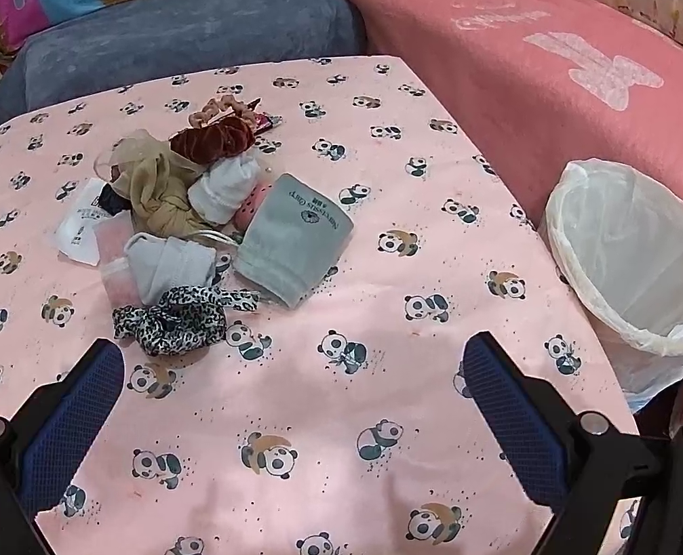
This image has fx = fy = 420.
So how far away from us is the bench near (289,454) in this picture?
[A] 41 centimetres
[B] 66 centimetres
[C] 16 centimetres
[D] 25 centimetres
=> D
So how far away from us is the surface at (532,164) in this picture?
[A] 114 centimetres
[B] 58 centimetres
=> B
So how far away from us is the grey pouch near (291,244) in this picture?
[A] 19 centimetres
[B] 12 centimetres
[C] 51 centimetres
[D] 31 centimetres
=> D
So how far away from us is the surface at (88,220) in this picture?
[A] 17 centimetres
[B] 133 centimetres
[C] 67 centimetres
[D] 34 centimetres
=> D
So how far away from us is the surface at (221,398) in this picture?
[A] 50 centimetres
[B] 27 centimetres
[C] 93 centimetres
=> B
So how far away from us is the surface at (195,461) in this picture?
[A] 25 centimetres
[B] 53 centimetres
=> A
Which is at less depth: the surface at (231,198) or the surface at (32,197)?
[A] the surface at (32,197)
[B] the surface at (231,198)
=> B
